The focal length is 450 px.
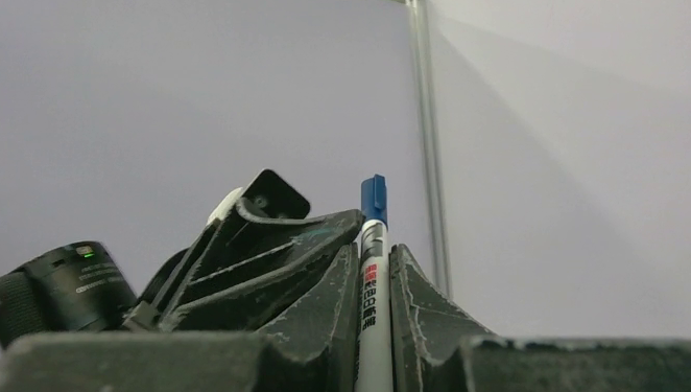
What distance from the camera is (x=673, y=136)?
1.998 ft

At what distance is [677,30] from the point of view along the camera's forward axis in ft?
1.948

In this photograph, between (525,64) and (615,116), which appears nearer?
(615,116)

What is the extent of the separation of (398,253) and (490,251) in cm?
81.1

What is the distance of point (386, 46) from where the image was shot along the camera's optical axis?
3.097ft

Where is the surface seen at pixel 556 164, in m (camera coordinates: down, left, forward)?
(-0.055, -0.369, 0.758)

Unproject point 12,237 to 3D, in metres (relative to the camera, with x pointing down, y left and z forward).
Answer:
(0.053, 0.419, 0.600)

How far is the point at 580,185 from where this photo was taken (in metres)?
0.727

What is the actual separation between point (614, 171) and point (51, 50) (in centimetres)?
83.5

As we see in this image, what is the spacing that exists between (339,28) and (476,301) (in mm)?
620

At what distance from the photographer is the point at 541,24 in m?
0.763

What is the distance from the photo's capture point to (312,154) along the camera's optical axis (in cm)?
83.6

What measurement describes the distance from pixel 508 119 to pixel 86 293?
759 mm

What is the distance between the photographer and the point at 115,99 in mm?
672

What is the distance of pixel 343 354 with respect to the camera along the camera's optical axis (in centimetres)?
8.0

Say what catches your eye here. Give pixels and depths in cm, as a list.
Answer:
- blue-capped white marker [372, 294]: 12.0 cm

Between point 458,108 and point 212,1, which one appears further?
point 458,108

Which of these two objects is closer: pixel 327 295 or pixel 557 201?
pixel 327 295
